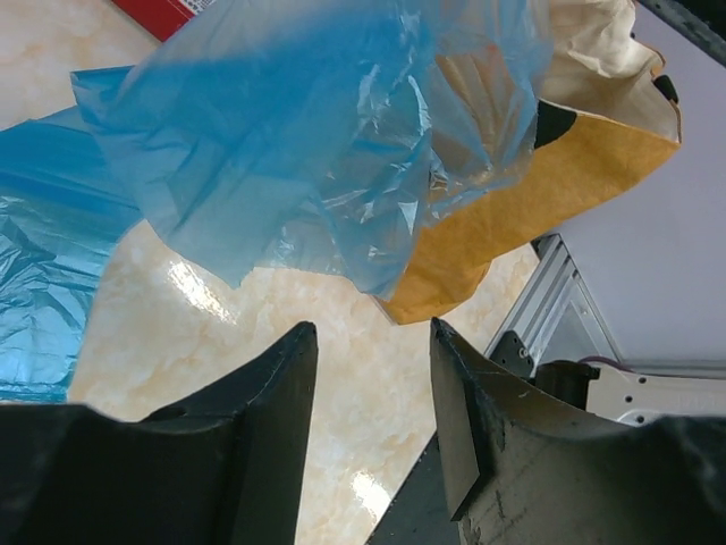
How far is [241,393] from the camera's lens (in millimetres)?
85

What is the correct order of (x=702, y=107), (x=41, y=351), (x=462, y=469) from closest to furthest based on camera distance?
1. (x=462, y=469)
2. (x=41, y=351)
3. (x=702, y=107)

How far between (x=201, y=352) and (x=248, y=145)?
0.284 m

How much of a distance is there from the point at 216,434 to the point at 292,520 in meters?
0.065

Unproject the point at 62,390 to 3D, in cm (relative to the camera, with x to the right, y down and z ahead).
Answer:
(-20.9, 8.0, 29.9)

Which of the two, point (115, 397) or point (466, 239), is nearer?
point (115, 397)

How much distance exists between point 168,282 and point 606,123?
0.327 metres

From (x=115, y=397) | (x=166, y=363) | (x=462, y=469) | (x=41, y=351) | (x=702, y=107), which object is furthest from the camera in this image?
(x=702, y=107)

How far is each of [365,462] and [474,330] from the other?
0.730 feet

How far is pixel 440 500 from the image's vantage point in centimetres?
49.0

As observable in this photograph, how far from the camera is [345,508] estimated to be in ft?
1.380

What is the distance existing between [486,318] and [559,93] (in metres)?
0.284

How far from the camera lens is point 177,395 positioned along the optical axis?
34.4cm

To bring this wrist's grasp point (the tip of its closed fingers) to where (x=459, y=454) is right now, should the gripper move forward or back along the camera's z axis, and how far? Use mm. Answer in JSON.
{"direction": "back", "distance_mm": 50}

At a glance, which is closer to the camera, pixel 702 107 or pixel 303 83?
pixel 303 83

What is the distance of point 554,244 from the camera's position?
0.716 m

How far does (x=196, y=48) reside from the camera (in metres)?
0.117

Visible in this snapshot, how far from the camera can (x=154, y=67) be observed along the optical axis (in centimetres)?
12.2

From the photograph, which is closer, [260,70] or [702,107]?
[260,70]

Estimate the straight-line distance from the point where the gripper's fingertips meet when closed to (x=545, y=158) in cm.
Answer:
22.8

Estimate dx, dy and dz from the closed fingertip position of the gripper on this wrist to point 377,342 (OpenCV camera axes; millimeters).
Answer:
(8, 54, 322)

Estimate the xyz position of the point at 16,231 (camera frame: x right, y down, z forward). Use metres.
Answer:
(-0.231, -0.028, 0.287)

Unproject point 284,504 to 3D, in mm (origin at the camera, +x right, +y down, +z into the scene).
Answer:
(-19, 52, 100)

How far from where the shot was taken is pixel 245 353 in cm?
38.2

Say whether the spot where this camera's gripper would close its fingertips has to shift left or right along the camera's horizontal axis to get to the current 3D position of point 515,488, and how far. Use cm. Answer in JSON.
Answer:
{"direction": "right", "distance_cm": 1.9}

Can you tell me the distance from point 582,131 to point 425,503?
40.1 centimetres

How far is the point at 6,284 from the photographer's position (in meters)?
0.287
